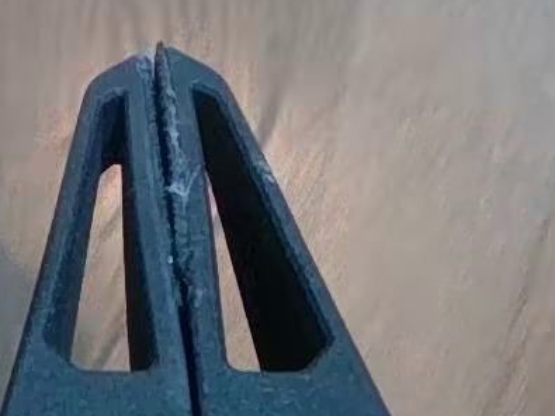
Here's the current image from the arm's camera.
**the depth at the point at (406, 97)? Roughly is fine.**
Around 20 inches

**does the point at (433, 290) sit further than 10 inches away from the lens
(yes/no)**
Yes

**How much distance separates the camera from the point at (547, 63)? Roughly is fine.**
Around 19 inches

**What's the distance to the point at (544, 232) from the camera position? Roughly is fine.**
Around 21 inches

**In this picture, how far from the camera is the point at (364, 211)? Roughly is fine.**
Around 21 inches

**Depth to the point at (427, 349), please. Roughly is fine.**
Around 23 inches

